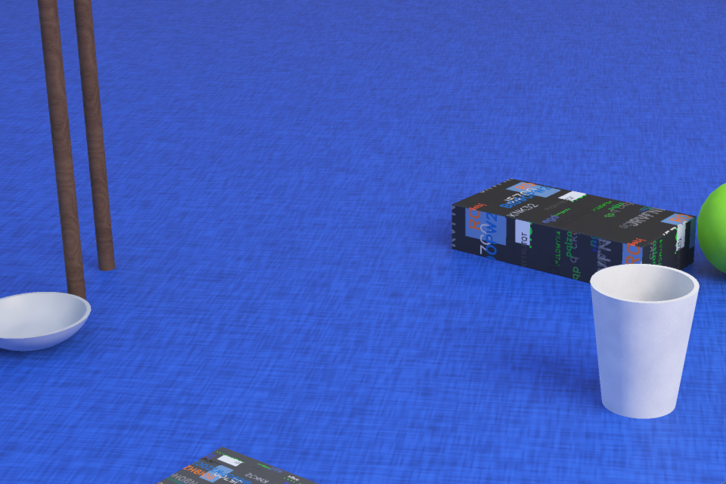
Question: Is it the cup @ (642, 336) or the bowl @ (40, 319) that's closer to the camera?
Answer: the cup

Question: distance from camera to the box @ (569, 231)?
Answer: 43.1 in

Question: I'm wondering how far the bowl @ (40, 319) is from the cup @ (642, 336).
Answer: 17.9 in

